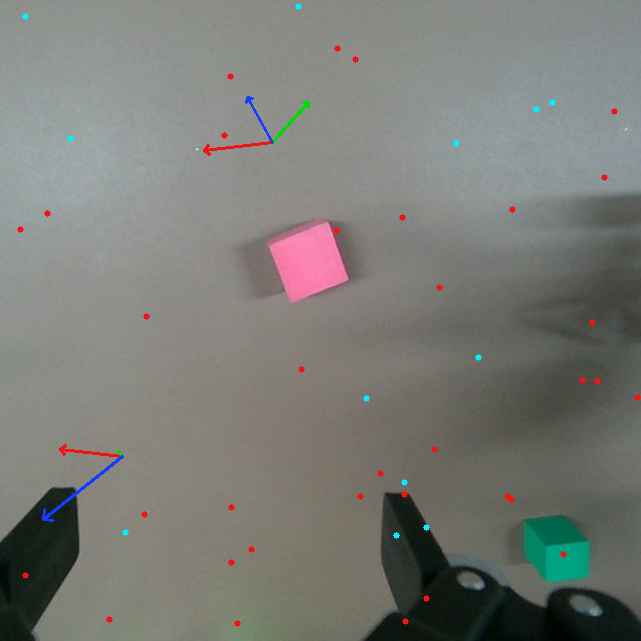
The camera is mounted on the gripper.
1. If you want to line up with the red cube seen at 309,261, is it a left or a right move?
Right.
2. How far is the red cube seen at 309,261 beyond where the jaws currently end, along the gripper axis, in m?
Around 0.336 metres.
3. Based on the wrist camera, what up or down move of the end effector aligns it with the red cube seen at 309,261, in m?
Up: 0.095 metres.
